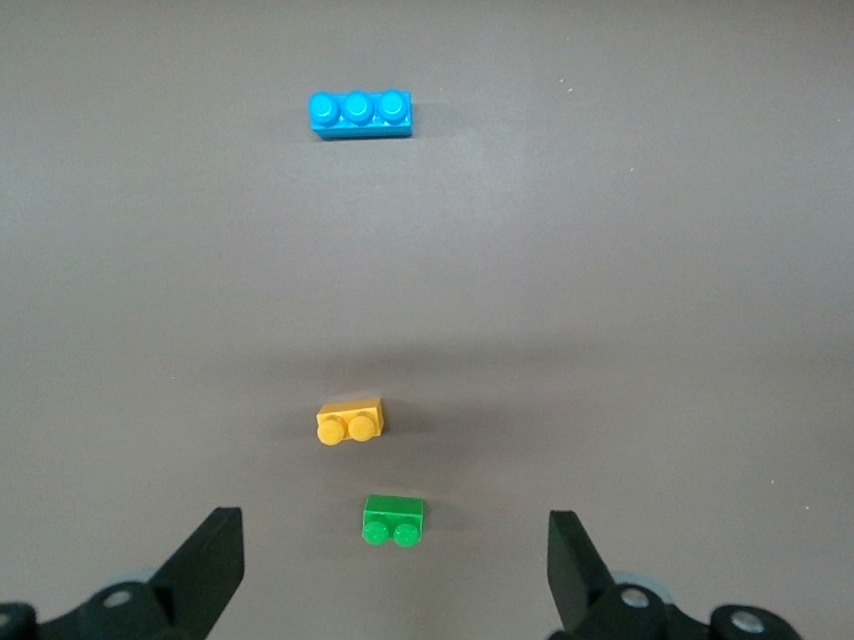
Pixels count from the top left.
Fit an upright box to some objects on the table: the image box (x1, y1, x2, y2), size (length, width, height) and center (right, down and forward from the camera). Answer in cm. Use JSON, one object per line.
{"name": "blue toy brick", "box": [308, 89, 412, 140], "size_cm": [9.2, 3.6, 5.4], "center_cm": [-6.0, -19.1, 49.1]}
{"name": "yellow toy brick", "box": [316, 397, 384, 445], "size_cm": [6.3, 3.4, 4.9], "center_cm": [-7.7, 10.2, 53.9]}
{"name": "green toy brick", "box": [363, 495, 424, 548], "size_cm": [6.0, 3.4, 5.1], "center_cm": [-3.5, 21.3, 55.4]}

